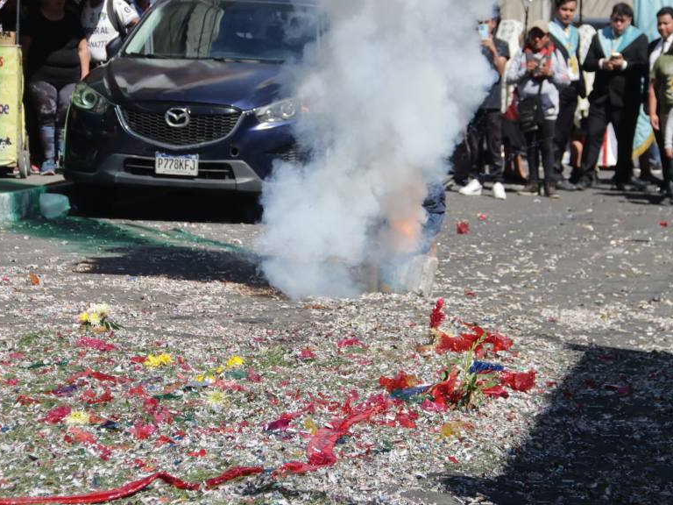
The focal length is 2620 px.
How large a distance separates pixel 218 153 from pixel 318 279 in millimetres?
6660

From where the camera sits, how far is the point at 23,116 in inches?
1052

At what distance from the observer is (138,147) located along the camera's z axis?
2341 cm

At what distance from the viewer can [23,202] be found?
23487 mm

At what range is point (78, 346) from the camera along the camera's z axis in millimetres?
12760

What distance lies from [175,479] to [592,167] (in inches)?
997

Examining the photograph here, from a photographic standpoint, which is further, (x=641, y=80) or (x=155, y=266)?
(x=641, y=80)

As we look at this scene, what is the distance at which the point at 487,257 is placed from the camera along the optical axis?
2174 cm

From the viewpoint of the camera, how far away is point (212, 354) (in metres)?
12.9

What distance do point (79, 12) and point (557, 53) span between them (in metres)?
5.78

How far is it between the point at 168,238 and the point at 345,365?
8.98 meters

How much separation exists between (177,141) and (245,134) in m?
0.66

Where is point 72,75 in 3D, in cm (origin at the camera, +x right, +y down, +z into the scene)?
(-277, -185, 2750)

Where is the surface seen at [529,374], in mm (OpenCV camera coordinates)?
(927, 587, 12583)

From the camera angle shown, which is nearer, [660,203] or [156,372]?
[156,372]

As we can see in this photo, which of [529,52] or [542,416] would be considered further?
[529,52]

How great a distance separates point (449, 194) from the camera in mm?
31929

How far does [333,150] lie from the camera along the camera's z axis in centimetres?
1647

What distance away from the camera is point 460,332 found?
47.9 feet

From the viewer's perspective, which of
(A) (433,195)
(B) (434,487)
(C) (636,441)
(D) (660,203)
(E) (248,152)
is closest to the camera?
(B) (434,487)

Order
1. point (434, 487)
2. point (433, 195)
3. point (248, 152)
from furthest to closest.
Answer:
point (248, 152) > point (433, 195) > point (434, 487)

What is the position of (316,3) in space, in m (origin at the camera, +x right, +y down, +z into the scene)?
(-0.13, -1.66, 17.53)

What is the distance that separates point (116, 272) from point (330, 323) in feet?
11.4
